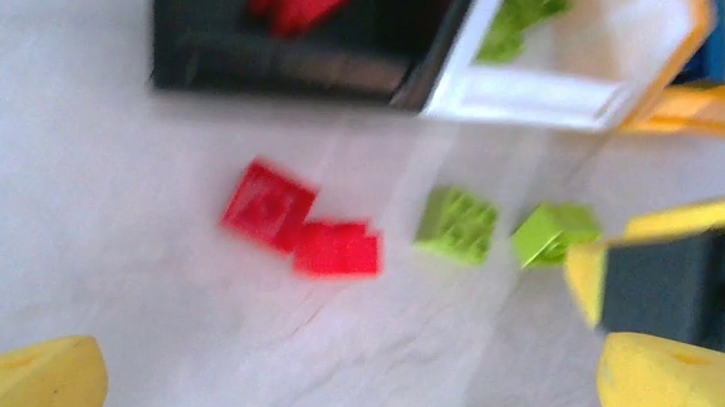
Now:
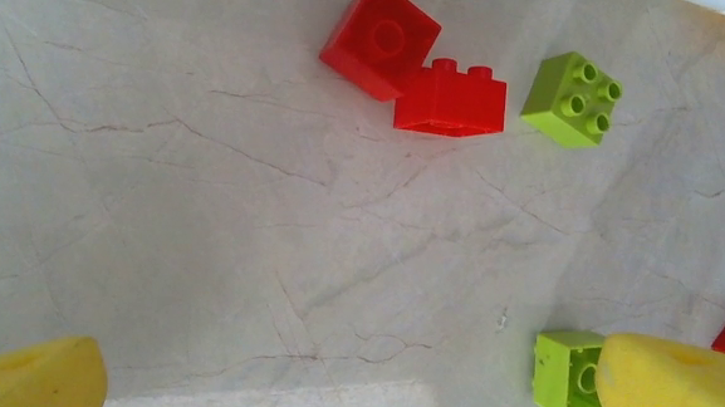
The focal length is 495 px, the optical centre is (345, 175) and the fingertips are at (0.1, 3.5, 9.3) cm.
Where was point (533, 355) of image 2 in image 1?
out of view
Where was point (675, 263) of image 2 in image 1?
[584, 355]
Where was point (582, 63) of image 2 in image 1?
[459, 196]
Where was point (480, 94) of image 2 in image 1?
[355, 248]
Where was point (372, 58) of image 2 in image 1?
[261, 223]
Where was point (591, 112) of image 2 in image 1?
[472, 236]
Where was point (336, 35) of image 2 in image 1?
[230, 206]
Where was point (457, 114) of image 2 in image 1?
[336, 268]
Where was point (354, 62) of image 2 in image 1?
[249, 226]
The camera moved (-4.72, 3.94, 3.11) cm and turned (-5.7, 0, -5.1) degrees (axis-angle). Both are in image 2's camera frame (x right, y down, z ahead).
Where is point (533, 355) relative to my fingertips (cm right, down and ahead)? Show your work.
Same point in image 1: out of view, so can't triangulate
Depth by eye ≈ 23.0 cm
Right of the camera ≈ 8.8 cm
Down from the camera ≈ 8.5 cm
From the fingertips = (right, down, depth) − fingertips = (8.8, 8.5, 23.0) − (0.1, 3.5, 9.3) = (8.7, 5.0, 13.7) cm
Between the fingers? no
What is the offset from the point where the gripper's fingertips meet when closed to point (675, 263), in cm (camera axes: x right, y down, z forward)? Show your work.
Same point in image 1: (584, 355)
Lens distortion: small
Without the rotation = (584, 355) rotated by (5.7, 0, 5.1) degrees = (562, 321)
Parallax in x = 562 − 675 = -113 px
Pixels from centre = 562 − 345 = 217 px
Depth = (focal length × move right − pixels from centre × move ahead) / parallax = (495 × (-4.72) − 217 × 3.11) / (-113) = (-2336.4 − 674.87) / (-113) = -3011.27 / (-113) = 26.6 cm
Right of the camera ≈ 17.9 cm
Down from the camera ≈ 4.8 cm
From the fingertips = (right, down, depth) − fingertips = (17.9, 4.8, 26.6) − (0.1, 3.5, 9.3) = (17.8, 1.3, 17.3) cm
Between the fingers? no
